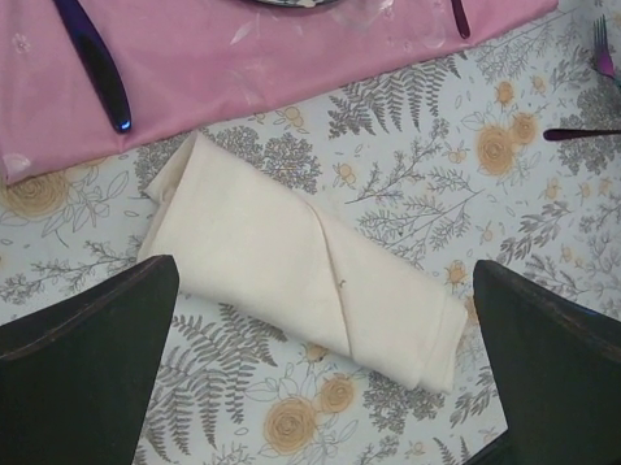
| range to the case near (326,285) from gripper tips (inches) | 8 |
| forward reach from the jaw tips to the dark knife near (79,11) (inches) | 9 |
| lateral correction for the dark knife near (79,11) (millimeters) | left: 156 |
